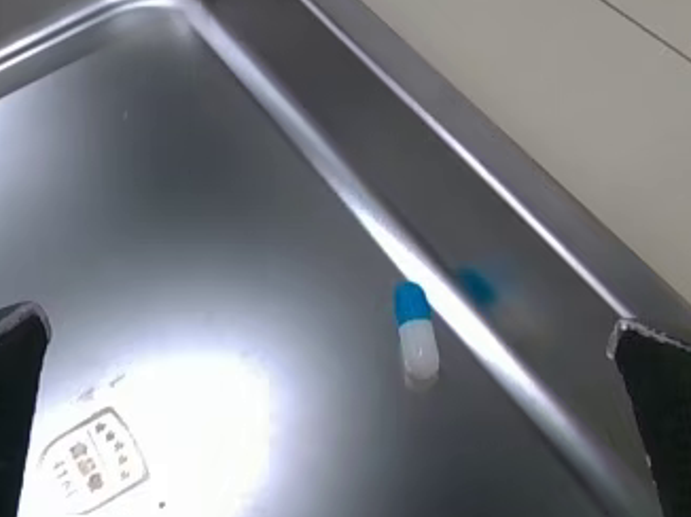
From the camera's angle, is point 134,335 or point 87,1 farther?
point 87,1

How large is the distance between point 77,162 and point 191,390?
0.080 m

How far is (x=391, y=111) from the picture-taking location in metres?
0.196

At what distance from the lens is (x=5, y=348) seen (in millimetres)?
84

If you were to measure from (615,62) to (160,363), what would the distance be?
149 millimetres

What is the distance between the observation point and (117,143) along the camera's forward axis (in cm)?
22.8

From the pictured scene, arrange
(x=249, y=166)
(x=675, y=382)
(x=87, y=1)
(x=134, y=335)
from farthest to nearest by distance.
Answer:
(x=87, y=1) → (x=249, y=166) → (x=134, y=335) → (x=675, y=382)

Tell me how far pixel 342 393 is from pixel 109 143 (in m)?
0.101

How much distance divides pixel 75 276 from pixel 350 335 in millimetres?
72

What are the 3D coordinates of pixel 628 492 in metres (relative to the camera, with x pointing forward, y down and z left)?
(0.162, 0.045, -0.054)

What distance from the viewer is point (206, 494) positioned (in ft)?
0.561

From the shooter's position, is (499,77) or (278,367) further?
(499,77)

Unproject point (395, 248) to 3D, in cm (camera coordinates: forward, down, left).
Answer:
(20.0, -0.2, -1.1)

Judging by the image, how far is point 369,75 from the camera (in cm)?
20.0

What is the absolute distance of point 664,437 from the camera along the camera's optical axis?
0.094m

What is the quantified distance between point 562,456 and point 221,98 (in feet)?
0.435

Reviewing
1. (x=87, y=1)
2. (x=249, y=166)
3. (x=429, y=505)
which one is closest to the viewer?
(x=429, y=505)

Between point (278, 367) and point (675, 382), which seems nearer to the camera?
point (675, 382)

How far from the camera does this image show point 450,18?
251mm

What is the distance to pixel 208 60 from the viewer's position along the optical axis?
0.795 ft

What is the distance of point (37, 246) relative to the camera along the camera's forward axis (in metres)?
0.210

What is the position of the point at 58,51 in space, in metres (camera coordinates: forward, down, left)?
(0.247, -0.063, 0.088)
